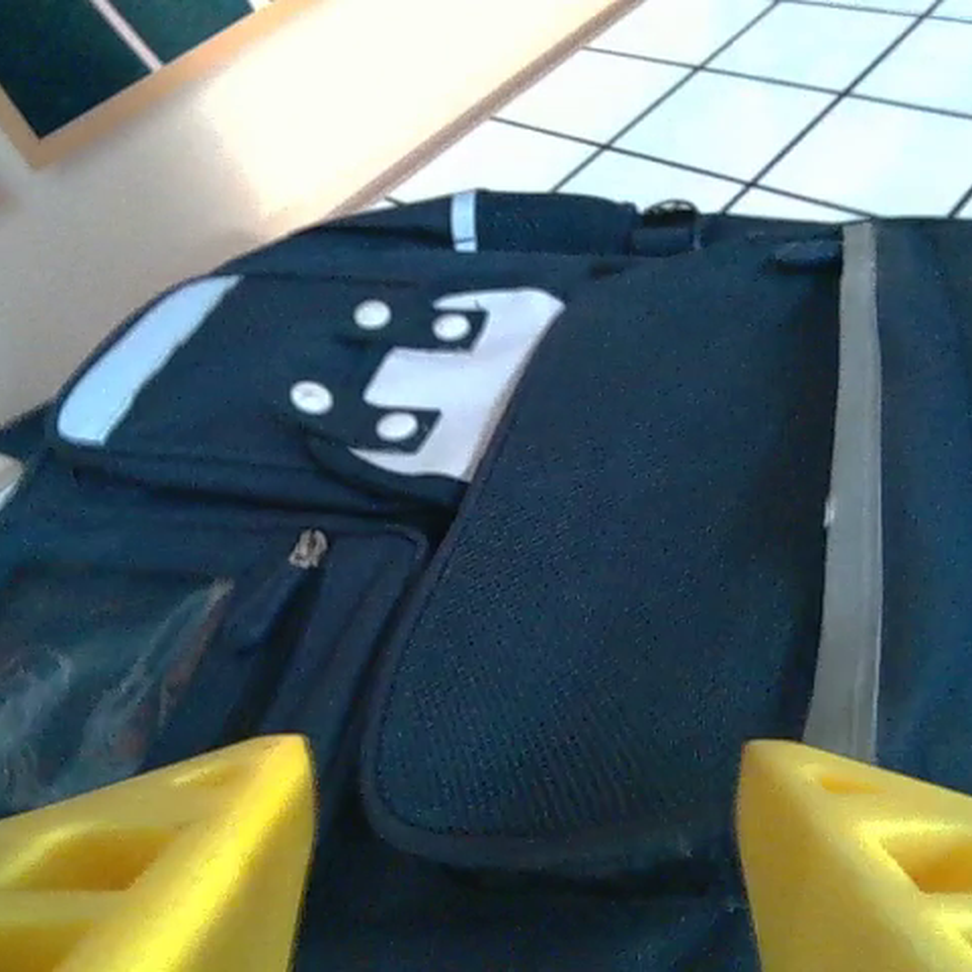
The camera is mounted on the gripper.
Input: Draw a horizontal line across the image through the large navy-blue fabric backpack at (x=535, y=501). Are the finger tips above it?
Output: no
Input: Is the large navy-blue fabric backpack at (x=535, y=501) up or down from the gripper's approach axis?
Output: down
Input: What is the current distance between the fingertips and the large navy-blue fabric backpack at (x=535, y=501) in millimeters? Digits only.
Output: 143
